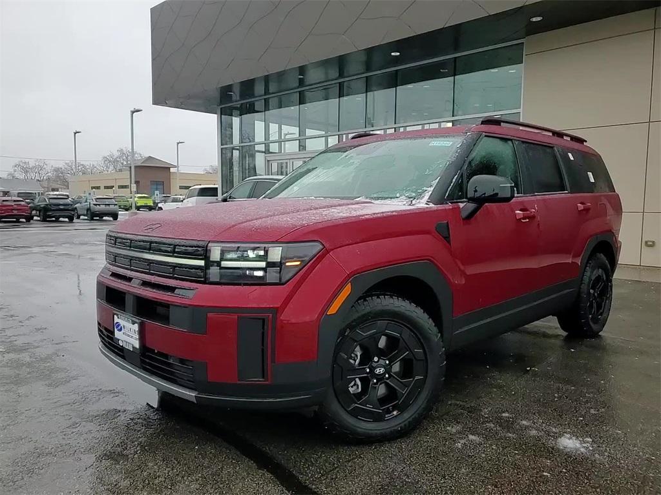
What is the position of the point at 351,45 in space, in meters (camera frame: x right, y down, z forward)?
(0.52, -4.97, 12.16)

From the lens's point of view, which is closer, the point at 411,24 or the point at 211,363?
the point at 211,363

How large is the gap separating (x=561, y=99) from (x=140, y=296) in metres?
9.79

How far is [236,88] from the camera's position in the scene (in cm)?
1642

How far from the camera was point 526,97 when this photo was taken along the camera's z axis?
10542 millimetres

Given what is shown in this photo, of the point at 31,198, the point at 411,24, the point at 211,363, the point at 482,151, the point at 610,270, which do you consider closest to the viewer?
the point at 211,363

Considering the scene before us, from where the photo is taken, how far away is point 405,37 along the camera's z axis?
1099cm

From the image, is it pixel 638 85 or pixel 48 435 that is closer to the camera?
pixel 48 435

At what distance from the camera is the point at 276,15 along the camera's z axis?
13.9m

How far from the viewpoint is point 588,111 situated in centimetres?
959

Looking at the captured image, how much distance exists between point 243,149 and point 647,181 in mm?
13594

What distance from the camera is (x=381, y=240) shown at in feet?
8.86

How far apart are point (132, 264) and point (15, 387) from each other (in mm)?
1678

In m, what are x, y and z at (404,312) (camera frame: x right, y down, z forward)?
(0.42, 0.37, 2.78)

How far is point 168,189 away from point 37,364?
77319mm

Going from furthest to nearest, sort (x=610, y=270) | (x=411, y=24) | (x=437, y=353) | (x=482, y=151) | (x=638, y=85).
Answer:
(x=411, y=24)
(x=638, y=85)
(x=610, y=270)
(x=482, y=151)
(x=437, y=353)

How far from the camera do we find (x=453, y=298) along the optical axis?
3.10 m

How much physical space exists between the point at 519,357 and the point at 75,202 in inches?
1507

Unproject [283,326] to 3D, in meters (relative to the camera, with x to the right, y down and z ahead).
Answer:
(-0.22, 0.37, 2.35)

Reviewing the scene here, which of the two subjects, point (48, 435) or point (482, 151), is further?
point (482, 151)

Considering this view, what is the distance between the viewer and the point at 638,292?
23.9 ft

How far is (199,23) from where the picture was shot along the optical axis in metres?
16.3

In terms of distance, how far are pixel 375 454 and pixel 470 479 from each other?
503mm
